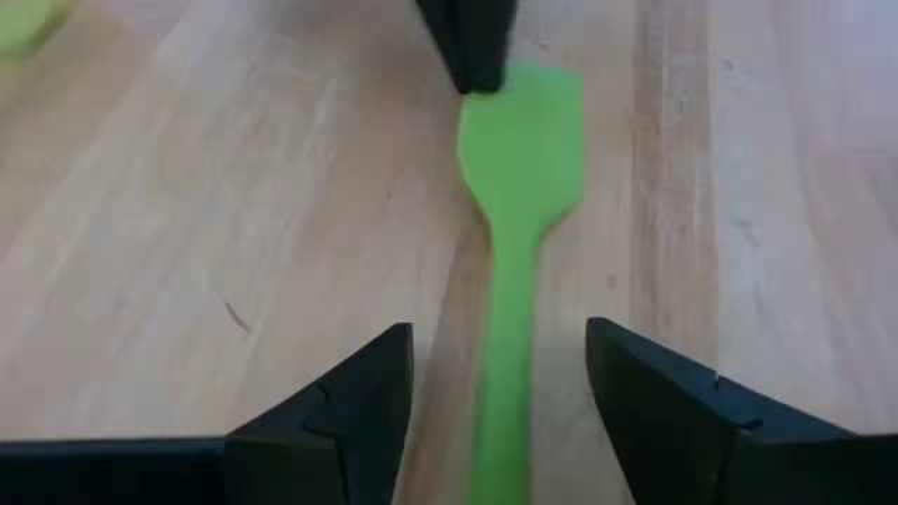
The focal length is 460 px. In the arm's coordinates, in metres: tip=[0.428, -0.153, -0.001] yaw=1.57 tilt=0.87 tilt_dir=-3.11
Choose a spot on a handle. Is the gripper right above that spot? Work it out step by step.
Handle: at (504, 366)
Where the gripper would land: (494, 340)
Error right in the picture ≈ 0.002 m
Error up in the picture ≈ -0.007 m
Picture right, in the arm's axes = (cos(yaw), sin(yaw)) = (cos(1.57), sin(1.57)) = (0.001, 1.000)
Picture up, in the arm's axes = (-sin(yaw), cos(yaw)) = (-1.000, 0.001)
Move = error right * picture right + error up * picture up = 0.002 * (0.001, 1.000) + (-0.007) * (-1.000, 0.001) = (0.007, 0.002) m
New position = tip + move = (0.428, -0.153) + (0.007, 0.002) = (0.435, -0.151) m
Distance to move = sqrt(0.007^2 + 0.002^2) = 0.007 m
Lined up (within 0.02 m)? 0.007 < 0.02, so yes
